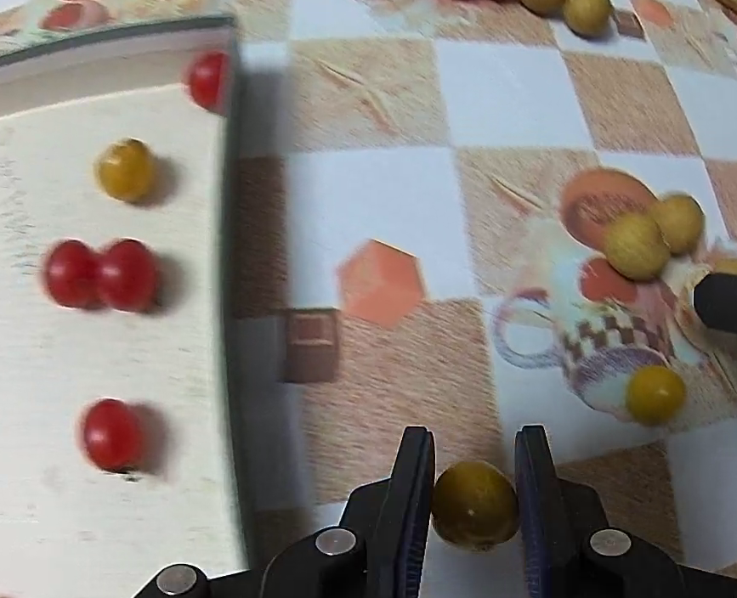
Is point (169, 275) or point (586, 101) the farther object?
point (586, 101)

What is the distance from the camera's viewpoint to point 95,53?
0.590ft

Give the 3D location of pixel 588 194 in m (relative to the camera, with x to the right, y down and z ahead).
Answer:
(0.091, -0.045, 0.203)

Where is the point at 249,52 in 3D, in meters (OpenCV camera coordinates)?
(-0.058, -0.109, 0.214)

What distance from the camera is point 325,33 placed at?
0.220 m

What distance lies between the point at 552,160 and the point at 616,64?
0.084 m

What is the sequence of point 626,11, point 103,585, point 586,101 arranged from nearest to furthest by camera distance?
point 103,585 < point 586,101 < point 626,11

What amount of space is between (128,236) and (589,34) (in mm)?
235

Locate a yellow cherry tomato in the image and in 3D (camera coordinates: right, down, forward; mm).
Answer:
(475, 506), at (21, 44, 103)

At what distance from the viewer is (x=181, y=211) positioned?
184mm

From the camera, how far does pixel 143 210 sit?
18.3 cm

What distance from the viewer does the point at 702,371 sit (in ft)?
0.597

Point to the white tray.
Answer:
[3,577]

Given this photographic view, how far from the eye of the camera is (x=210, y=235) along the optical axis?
182mm

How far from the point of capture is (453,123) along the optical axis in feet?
0.683

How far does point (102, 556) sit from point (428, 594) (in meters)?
0.110

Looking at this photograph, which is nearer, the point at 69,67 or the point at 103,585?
the point at 103,585

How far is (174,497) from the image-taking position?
153 mm

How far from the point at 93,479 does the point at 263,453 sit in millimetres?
61
